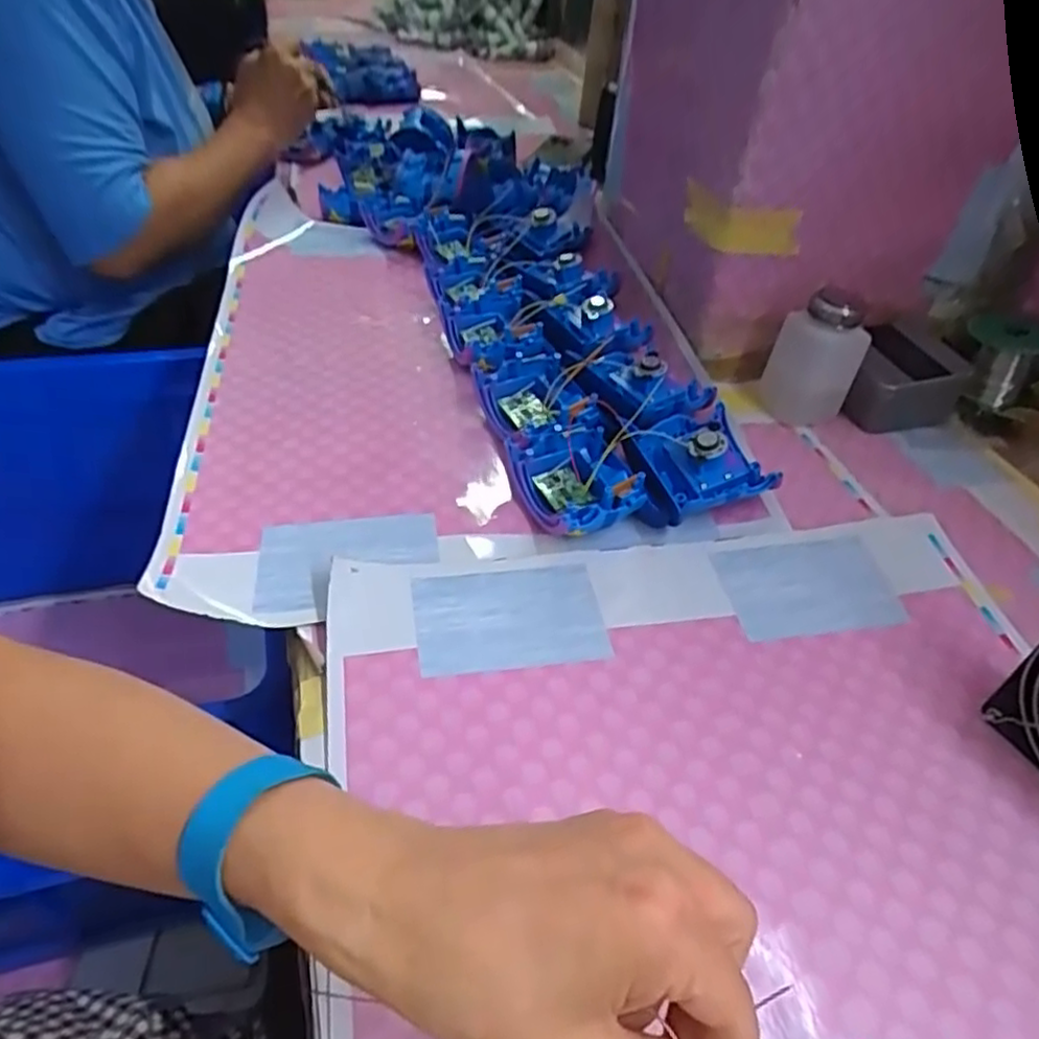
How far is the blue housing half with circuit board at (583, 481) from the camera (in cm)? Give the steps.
Edges: (512, 481), (644, 481)
Real span ~ 9.0 cm
Span in pixels = 644 - 512 = 132 px
Focal length ~ 710 px
Distance from the camera = focal length * real span / span in pixels = 710 * 9.0 / 132 = 48.4 cm
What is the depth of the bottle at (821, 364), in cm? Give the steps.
Edges: (843, 289), (785, 424)
Real span ~ 11.8 cm
Span in pixels = sqrt((843 - 785)**2 + (424 - 289)**2) = 147 px
Distance from the camera = focal length * real span / span in pixels = 710 * 11.8 / 147 = 57.0 cm
